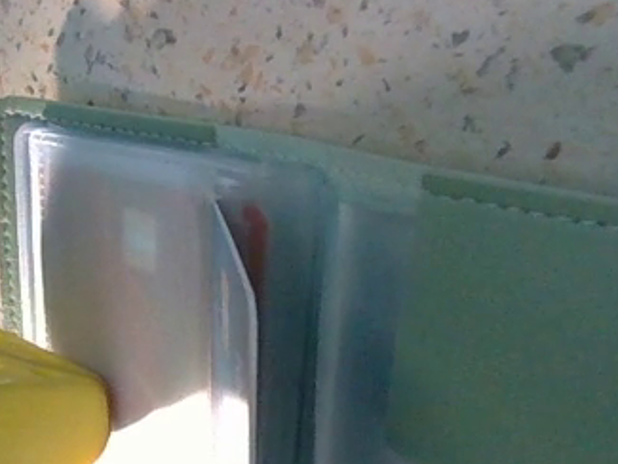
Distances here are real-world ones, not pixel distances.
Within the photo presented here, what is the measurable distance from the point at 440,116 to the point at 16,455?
0.285ft

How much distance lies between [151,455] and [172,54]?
8.3 cm

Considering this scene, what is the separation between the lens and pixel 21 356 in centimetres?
13.7

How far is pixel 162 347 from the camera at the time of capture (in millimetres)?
147

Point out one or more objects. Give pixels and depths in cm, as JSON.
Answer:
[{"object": "holder", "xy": [615, 371], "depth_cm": 9.6}]

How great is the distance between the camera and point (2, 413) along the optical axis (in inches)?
4.54

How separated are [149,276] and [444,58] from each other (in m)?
0.07

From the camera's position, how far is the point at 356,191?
0.385 ft

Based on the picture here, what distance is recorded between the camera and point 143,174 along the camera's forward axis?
0.474ft

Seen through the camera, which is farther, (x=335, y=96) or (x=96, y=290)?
(x=96, y=290)

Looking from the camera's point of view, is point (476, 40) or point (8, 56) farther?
point (8, 56)

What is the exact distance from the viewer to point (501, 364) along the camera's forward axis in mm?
104

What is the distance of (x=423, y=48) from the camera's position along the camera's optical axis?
11.0 centimetres

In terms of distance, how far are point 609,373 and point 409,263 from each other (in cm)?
3.0

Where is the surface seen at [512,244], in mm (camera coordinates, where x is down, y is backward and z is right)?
(2, -101, 26)

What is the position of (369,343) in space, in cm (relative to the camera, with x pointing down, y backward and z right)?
(1.8, -11.7, 0.9)

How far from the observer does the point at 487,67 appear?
0.345ft

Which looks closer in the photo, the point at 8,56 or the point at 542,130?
the point at 542,130
